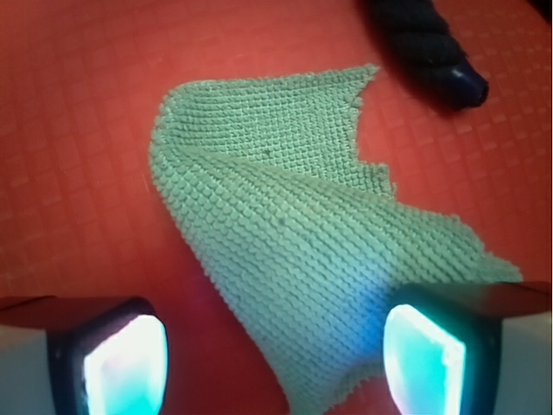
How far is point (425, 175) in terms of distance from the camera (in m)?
0.106

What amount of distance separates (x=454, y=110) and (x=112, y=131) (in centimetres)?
12.7

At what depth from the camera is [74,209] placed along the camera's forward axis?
94 millimetres

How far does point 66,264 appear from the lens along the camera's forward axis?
9.3 centimetres

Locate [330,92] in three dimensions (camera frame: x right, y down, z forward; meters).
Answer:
(0.025, -0.043, 0.103)

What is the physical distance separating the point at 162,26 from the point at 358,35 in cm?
7.4

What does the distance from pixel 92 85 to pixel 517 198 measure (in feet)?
0.557

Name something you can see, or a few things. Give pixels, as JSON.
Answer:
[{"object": "blue cloth", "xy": [302, 251]}]

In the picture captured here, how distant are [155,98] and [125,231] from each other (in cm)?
4.7

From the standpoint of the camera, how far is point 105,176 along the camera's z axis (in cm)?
9.6

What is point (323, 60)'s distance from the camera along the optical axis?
105 mm

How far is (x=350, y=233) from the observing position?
82mm

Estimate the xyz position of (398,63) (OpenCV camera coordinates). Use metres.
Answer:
(0.053, -0.058, 0.107)

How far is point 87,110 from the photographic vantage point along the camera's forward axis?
96mm

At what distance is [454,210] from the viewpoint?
106 millimetres
